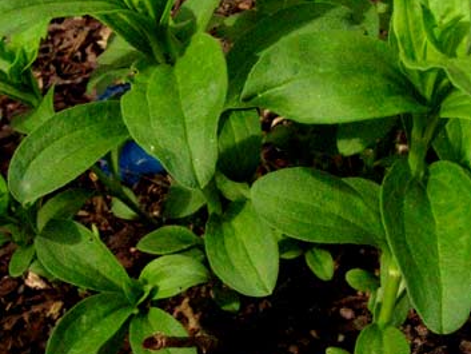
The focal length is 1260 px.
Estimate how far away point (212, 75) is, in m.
0.495
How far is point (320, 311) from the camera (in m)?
0.678
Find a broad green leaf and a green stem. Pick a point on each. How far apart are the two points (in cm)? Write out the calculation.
Broad green leaf: at (330, 79), depth ≈ 47.7 cm
Green stem: at (387, 289), depth ≈ 57.4 cm
Difference in the image plane ≈ 10.2 cm
Depth difference = 57.4 - 47.7 = 9.7 cm
Total distance = √(difference in the image plane² + depth difference²) = √(10.2² + 9.7²) = 14.1 cm
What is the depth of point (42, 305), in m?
0.688
